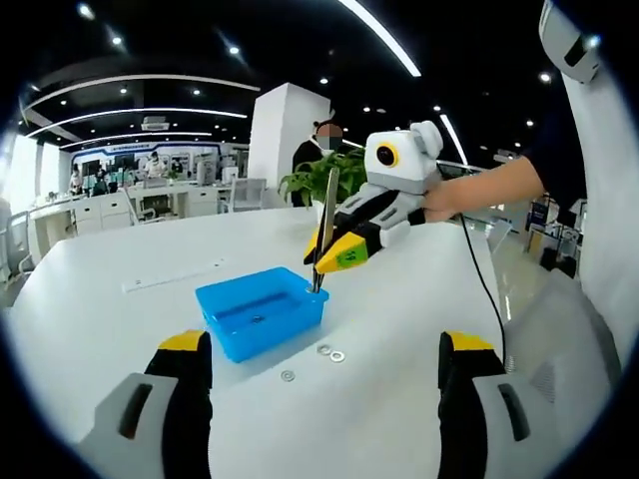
camera range to pixel (324, 97) ... 332.2 cm
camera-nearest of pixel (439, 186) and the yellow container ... not in this picture
the tweezers/pixel (483, 304) closer to camera ... the tweezers
the washers at (288, 377) z-depth ... 20.3 cm
